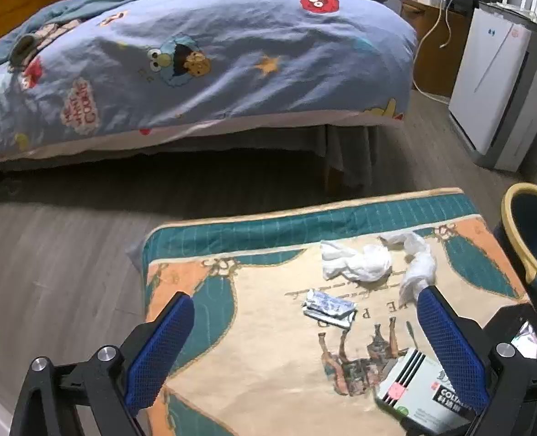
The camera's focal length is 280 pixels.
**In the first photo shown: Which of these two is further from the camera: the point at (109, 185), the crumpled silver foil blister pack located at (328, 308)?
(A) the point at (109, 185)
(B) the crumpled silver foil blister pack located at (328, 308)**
A

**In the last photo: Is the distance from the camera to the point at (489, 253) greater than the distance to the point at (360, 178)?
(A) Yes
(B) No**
B

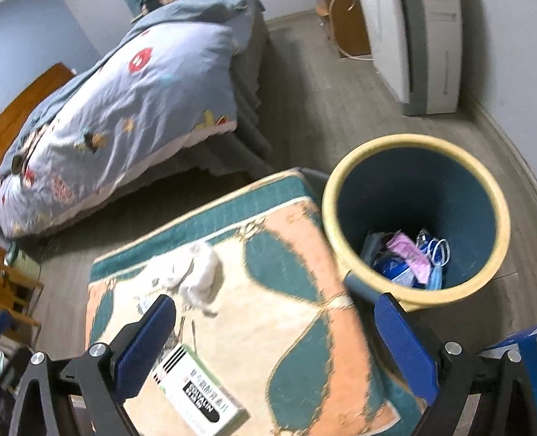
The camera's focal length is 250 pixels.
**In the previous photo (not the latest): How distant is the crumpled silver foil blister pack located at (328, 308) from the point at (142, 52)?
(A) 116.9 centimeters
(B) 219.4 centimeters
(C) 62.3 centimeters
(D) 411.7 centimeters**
C

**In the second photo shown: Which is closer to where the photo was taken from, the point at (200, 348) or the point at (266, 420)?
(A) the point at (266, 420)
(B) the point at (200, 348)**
A

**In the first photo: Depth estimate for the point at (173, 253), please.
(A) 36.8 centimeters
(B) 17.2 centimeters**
A

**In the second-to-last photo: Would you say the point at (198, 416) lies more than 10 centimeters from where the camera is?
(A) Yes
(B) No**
A

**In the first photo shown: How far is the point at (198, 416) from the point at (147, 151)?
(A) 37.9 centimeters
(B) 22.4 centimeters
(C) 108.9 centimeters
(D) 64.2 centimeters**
D

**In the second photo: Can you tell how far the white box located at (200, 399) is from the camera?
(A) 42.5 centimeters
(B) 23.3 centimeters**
B

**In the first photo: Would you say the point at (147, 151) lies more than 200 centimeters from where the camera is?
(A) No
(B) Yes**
A

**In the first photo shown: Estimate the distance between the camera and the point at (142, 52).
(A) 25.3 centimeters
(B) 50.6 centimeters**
B

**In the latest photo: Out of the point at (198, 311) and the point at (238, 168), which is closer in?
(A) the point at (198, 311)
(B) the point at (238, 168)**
A

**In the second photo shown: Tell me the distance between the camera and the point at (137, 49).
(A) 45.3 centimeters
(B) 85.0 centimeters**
A

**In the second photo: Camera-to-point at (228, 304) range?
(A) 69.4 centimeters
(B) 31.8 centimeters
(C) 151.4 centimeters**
B

